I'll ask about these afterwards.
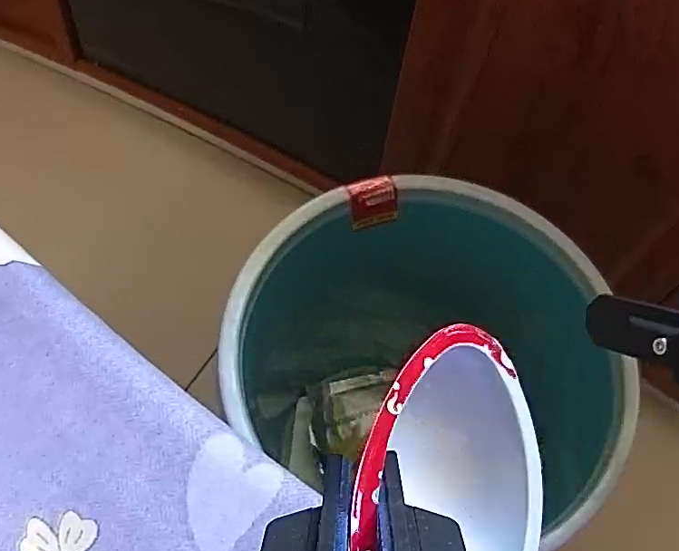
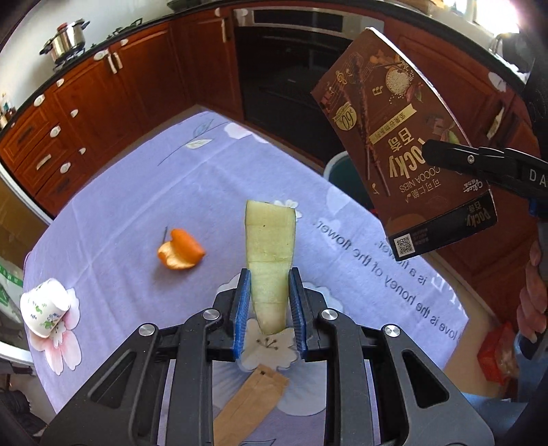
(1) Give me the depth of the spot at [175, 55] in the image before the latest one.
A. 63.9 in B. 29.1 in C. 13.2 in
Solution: B
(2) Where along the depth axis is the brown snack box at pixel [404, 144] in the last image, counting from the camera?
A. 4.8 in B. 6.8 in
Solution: A
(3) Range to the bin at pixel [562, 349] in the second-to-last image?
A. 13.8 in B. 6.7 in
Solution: A
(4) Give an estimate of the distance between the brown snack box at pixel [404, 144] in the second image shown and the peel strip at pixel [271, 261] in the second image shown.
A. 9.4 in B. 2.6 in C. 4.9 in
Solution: C
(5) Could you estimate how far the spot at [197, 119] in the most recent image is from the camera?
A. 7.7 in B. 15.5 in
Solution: B
